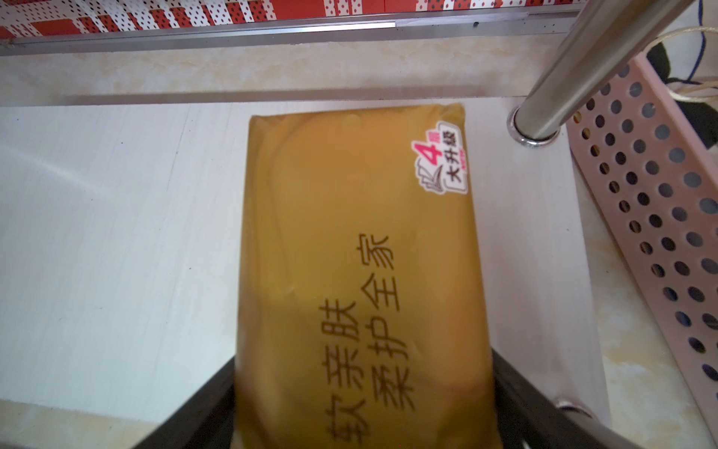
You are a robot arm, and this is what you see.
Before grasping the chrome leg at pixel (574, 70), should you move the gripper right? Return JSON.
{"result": true}
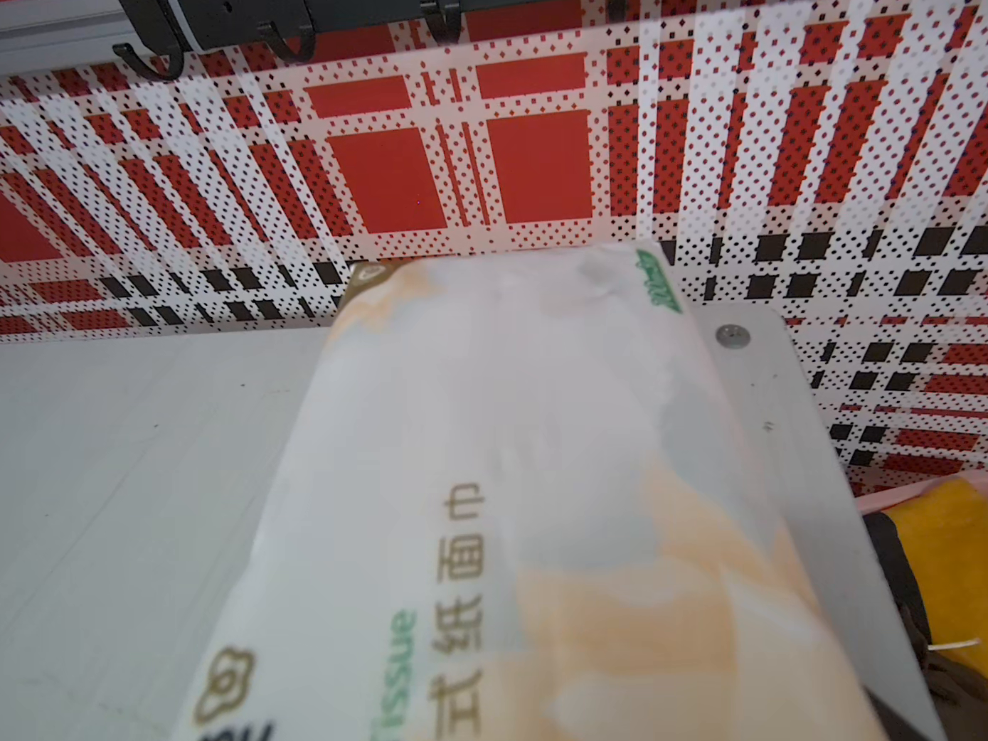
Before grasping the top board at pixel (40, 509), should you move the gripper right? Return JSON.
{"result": false}
